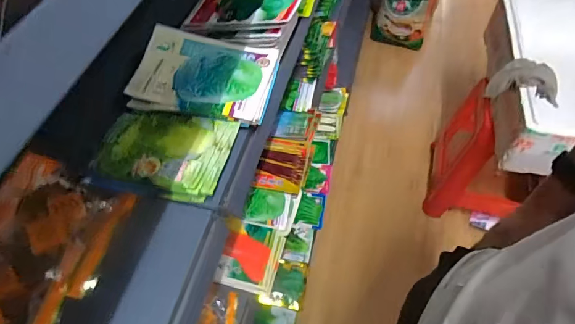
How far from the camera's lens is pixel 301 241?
118.8 centimetres

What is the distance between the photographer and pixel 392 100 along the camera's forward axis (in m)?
1.958

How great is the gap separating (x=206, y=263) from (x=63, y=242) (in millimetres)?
162

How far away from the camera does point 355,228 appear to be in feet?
5.112

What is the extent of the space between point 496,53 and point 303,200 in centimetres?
86.2

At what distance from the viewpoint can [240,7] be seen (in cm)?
56.6

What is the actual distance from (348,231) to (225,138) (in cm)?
116.1

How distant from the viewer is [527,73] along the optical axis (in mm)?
904

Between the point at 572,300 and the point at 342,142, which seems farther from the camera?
the point at 342,142

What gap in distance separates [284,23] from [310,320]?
110.3 cm

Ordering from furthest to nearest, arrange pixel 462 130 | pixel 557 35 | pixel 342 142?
pixel 342 142, pixel 462 130, pixel 557 35

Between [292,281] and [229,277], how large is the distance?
450 millimetres

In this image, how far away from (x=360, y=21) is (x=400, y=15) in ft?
0.748

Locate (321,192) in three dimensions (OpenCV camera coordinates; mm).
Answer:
(121, 111, 1331)

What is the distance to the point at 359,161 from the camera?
1.773 meters

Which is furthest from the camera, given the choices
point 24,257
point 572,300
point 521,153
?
point 521,153

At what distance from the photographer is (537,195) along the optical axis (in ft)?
1.488

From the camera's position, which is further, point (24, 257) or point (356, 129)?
point (356, 129)

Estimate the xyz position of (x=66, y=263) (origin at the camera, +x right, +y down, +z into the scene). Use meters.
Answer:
(-0.245, 0.112, 0.403)

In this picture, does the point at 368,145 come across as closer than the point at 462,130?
No

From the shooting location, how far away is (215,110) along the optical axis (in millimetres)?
497

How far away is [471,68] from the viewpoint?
197.2 centimetres

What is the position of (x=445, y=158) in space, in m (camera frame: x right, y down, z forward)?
(0.614, -0.015, 1.454)
